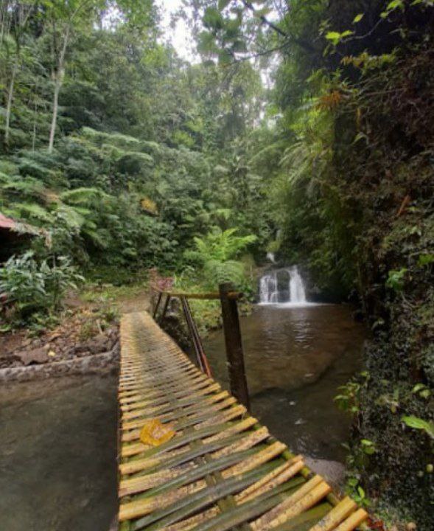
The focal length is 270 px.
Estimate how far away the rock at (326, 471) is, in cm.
235.2
